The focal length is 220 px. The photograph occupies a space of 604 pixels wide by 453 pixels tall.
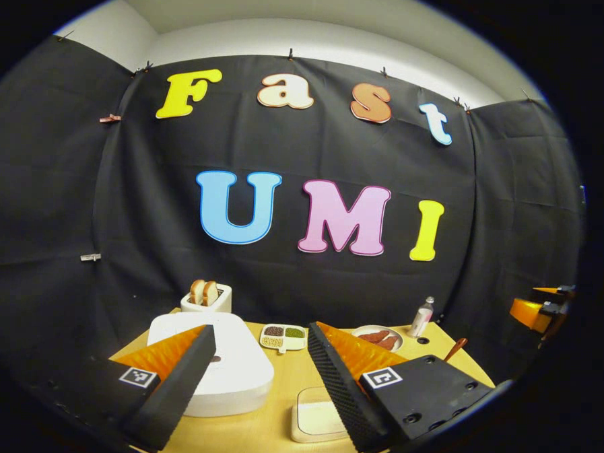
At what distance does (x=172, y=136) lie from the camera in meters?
0.725

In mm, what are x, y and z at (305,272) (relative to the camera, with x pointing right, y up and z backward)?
(17, -206, -828)

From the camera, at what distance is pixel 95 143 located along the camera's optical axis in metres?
0.553

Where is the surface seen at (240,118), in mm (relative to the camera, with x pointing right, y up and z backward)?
(-231, 506, -755)

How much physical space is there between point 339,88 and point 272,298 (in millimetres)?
1085

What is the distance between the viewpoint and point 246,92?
749 millimetres

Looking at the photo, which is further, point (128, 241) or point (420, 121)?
point (420, 121)

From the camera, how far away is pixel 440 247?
88.3 cm

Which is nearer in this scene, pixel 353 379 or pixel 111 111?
pixel 353 379

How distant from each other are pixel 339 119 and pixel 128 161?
3.126ft

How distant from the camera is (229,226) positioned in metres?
0.795

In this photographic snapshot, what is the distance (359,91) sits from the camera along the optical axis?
792 mm

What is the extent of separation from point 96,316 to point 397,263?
1.419m

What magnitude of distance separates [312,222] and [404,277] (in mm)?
511

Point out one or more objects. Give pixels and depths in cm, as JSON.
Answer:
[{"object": "white rice cooker", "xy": [224, 369], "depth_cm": 28.6}]

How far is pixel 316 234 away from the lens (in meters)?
0.830

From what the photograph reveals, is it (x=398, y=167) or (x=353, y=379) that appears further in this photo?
(x=398, y=167)

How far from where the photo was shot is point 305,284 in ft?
2.721
